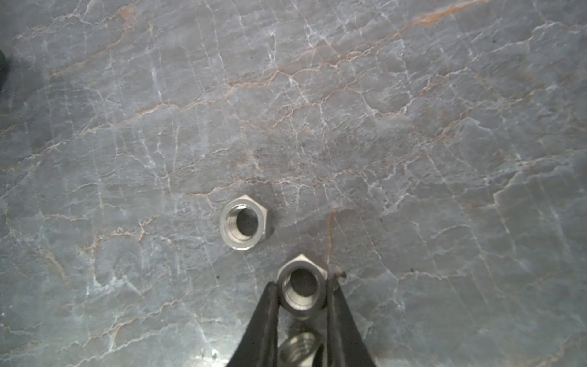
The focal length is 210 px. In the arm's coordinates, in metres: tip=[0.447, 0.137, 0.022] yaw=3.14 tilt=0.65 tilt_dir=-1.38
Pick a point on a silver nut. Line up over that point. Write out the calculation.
Silver nut: at (302, 264)
Spot straight below the gripper: (300, 293)
Offset right in the image ≈ 0.000 m
Offset up in the image ≈ 0.013 m
Image right, in the arm's axes = (cos(yaw), sin(yaw)) = (cos(3.14), sin(3.14)) = (-1.000, 0.002)
Image up, in the arm's axes = (-sin(yaw), cos(yaw)) = (-0.002, -1.000)
Move = offset right * image right + offset up * image up = 0.000 * (-1.000, 0.002) + 0.013 * (-0.002, -1.000) = (0.000, -0.013) m
New position = tip + move = (0.447, 0.137) + (0.000, -0.013) = (0.447, 0.124) m
Distance to move = sqrt(0.000^2 + (-0.013)^2) = 0.013 m
Lined up to begin with (within 0.02 m)? 0.013 < 0.02, so yes
